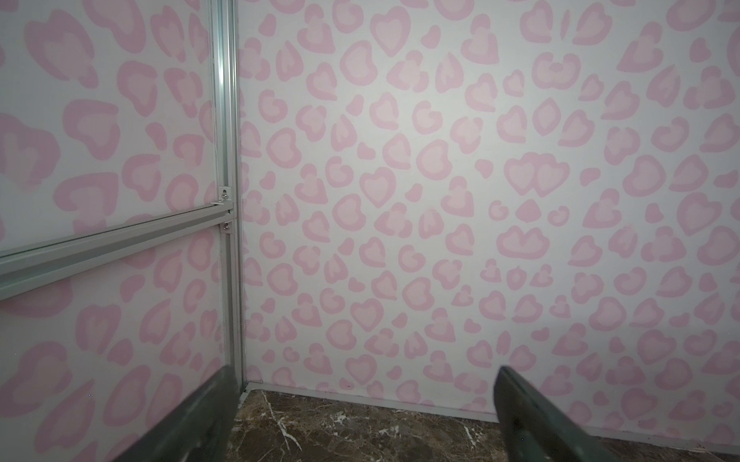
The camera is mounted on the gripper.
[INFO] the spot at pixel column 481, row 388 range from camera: 61.3 centimeters
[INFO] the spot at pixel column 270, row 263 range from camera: 57.9 centimeters
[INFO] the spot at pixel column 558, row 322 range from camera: 57.2 centimeters
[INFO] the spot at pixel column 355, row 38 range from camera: 48.5 centimeters
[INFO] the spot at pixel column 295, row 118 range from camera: 51.6 centimeters
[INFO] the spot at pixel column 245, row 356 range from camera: 63.2 centimeters
